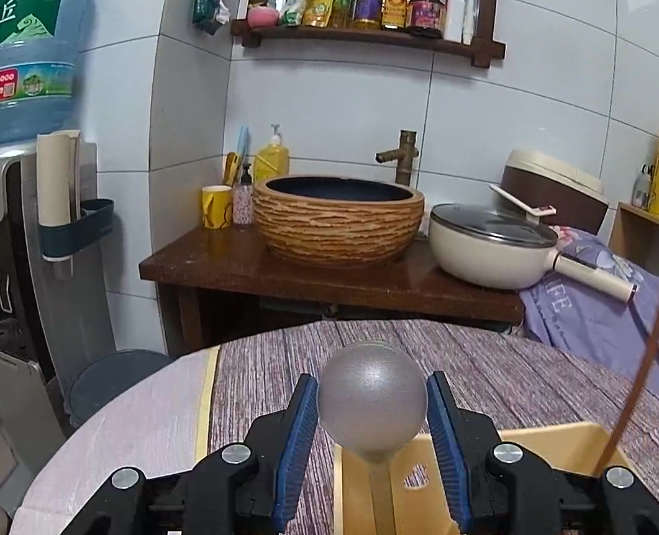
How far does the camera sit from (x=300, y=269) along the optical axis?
0.752 meters

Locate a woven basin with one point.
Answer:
(338,227)

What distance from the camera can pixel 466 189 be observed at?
3.457 ft

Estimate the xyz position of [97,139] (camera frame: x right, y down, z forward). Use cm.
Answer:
(-53.9, -29.5, 72.4)

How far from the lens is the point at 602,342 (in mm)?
580

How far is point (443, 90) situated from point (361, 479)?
1057 millimetres

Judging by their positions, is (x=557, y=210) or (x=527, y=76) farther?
(x=527, y=76)

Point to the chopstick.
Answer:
[648,357]

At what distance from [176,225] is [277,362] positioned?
1.939 ft

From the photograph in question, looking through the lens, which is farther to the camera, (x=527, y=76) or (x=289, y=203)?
(x=527, y=76)

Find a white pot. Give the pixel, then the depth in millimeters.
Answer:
(493,246), 650 millimeters

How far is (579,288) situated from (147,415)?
0.751m

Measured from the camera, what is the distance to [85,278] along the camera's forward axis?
76.1 centimetres

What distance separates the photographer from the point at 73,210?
59.0cm

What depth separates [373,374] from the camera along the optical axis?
0.375ft

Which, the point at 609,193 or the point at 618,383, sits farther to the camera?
the point at 609,193

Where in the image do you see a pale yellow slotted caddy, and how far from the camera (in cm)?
(549,435), 15.5 cm

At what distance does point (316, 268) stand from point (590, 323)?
0.559m

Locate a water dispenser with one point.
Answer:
[2,270]

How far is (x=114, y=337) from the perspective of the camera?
90.4cm

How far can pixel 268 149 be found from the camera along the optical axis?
1024 millimetres

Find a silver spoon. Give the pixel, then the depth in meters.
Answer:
(372,413), 0.109 meters

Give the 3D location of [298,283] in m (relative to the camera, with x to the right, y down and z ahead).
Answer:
(-0.057, 0.030, 0.703)
